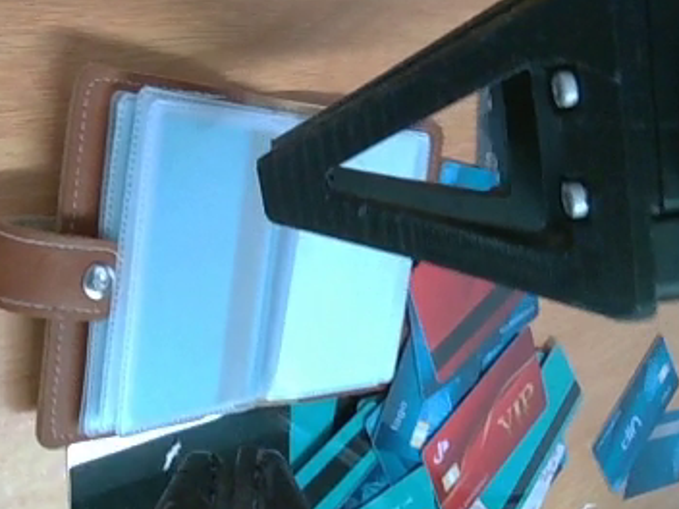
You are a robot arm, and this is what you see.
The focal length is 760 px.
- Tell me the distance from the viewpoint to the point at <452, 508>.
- about 343 millimetres
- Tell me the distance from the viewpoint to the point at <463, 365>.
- about 329 millimetres
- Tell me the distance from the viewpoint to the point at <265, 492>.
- about 80 millimetres
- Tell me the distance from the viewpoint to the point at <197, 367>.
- about 222 millimetres
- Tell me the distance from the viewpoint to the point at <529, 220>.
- about 170 millimetres
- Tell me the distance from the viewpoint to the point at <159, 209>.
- about 199 millimetres
